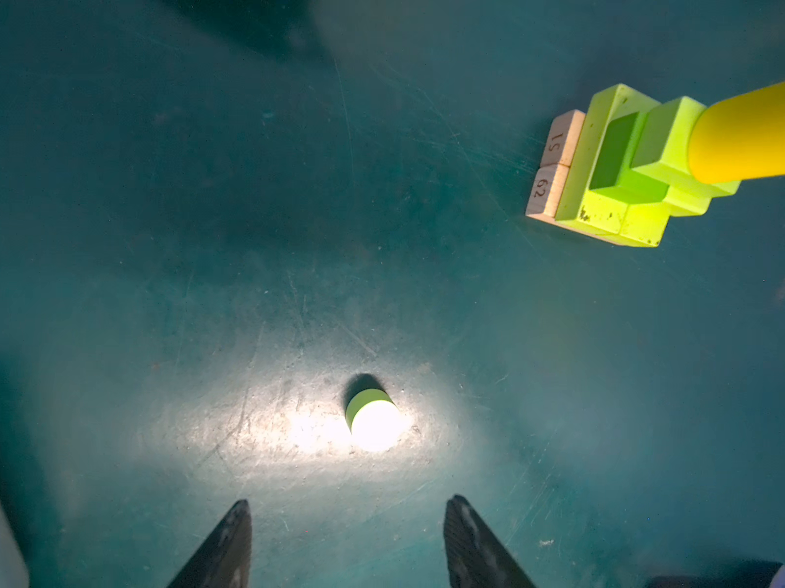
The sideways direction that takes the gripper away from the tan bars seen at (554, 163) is left.
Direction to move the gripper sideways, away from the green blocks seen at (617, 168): left.
